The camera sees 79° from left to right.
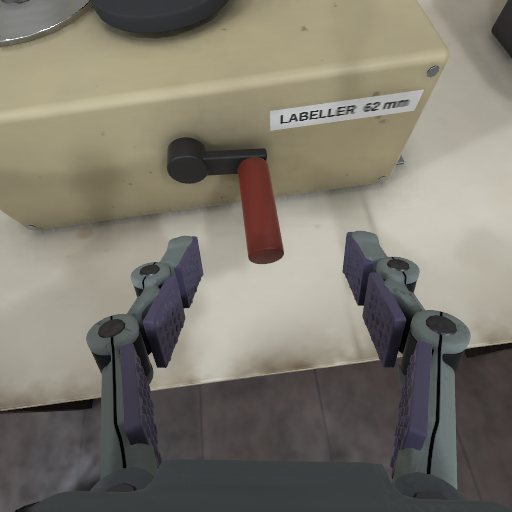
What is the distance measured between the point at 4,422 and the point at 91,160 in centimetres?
128.8

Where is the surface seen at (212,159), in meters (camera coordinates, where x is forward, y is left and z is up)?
(0.207, 0.029, 0.065)

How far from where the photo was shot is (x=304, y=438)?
0.976 m

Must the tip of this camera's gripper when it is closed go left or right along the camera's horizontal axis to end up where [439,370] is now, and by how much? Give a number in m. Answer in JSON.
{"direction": "right", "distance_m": 0.038}

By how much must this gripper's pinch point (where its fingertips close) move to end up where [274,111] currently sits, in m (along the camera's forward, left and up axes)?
(0.059, -0.005, 0.099)

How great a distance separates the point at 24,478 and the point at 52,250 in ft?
3.747

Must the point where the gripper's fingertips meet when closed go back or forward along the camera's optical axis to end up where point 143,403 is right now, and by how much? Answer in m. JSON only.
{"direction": "back", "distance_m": 0.061}

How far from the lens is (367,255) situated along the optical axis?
4.86 inches

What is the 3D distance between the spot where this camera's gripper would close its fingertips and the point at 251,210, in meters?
0.060

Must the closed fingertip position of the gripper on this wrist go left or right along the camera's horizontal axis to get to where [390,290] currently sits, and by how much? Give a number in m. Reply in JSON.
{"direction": "right", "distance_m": 0.039}

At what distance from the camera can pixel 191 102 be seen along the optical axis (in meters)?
0.187

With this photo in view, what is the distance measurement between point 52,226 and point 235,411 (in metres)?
0.925

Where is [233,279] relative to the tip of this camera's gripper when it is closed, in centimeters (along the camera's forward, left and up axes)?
(11.6, 2.6, -1.4)

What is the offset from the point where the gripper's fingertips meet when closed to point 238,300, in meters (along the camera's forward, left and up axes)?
(0.108, 0.021, -0.030)

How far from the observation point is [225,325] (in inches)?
9.43

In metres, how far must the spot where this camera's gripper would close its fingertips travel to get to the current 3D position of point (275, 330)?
0.109

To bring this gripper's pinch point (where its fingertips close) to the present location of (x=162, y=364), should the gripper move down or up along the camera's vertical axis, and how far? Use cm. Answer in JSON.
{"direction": "down", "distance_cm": 3.2}

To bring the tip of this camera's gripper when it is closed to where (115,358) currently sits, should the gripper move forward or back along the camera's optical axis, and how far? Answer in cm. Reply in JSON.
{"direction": "back", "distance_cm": 5.5}

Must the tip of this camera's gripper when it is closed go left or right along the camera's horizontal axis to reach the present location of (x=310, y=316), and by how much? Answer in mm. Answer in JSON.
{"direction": "right", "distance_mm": 35}

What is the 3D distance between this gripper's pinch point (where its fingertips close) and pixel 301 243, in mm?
131
